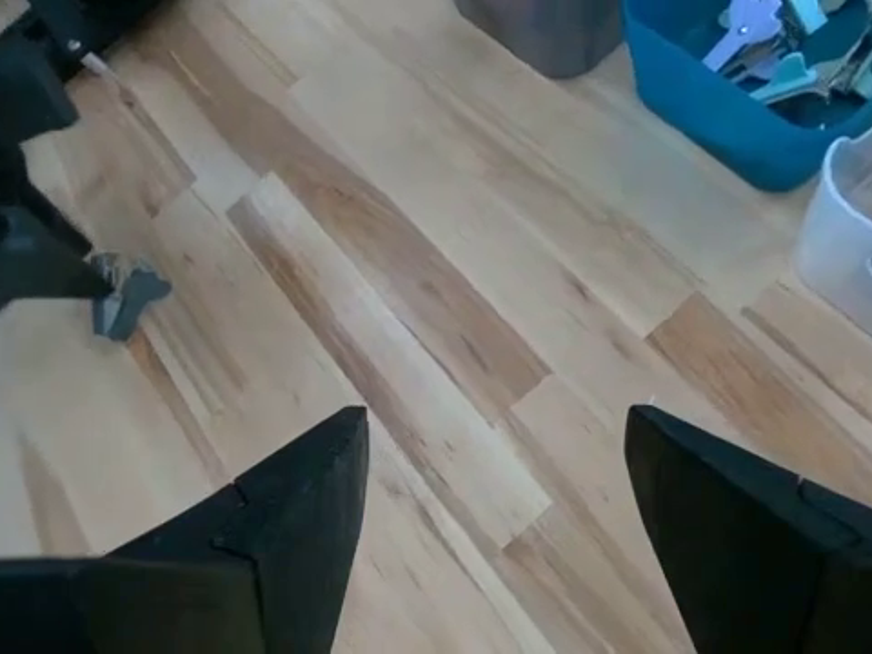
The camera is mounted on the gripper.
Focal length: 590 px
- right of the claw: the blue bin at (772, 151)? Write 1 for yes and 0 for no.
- 1
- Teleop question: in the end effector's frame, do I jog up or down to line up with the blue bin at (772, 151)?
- Up.
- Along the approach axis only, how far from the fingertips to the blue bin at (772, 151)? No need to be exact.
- 185 mm.
